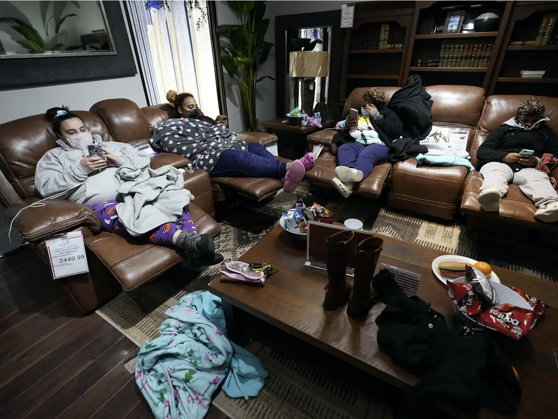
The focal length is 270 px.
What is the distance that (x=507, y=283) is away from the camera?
1.08 metres

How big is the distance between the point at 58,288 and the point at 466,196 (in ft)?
9.04

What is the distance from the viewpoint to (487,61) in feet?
8.87

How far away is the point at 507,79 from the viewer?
8.45ft

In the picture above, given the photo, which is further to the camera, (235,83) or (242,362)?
(235,83)

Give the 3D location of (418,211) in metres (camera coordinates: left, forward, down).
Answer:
(-1.18, 2.26, 0.02)

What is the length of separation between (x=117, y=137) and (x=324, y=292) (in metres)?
1.98

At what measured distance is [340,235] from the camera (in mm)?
910

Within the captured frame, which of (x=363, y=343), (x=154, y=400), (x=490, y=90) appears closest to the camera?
(x=363, y=343)

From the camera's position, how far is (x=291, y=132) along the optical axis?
124 inches

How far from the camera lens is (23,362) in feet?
4.26

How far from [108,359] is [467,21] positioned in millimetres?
4040

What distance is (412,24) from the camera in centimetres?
280

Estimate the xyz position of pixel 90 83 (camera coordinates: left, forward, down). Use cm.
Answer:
(154, 223, -102)

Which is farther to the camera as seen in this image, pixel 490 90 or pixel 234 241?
pixel 490 90

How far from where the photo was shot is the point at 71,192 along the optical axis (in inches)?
64.1

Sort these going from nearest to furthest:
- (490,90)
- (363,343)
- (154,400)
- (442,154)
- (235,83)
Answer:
1. (363,343)
2. (154,400)
3. (442,154)
4. (490,90)
5. (235,83)

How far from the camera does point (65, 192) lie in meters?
1.60

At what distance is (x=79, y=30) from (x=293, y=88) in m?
2.62

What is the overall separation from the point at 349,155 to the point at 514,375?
187 centimetres

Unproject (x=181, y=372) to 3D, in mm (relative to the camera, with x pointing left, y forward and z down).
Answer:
(396, 1103, 664)

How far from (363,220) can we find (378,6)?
2402mm

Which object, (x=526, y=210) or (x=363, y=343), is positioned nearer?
(x=363, y=343)
